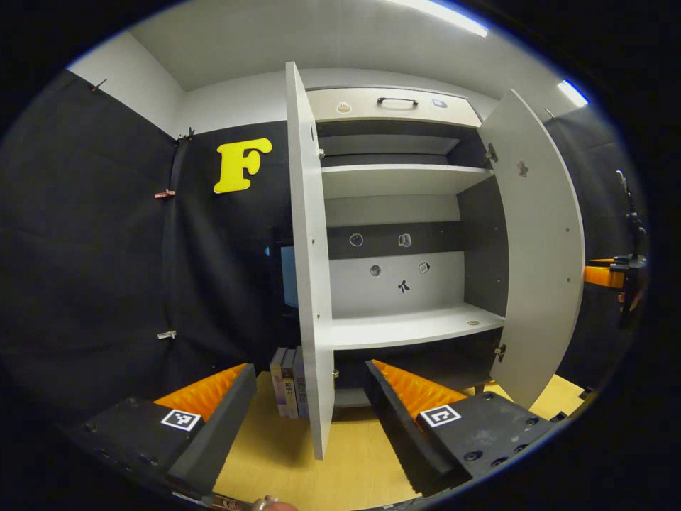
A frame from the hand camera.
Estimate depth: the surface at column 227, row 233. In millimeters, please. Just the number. 856
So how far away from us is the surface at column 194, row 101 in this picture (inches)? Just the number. 33.9
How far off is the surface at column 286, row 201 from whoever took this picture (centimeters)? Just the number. 90.7
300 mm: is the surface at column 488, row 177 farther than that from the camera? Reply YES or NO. YES
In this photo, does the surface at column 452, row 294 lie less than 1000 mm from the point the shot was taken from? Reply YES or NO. YES
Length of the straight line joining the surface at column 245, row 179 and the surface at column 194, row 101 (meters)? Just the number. 0.843
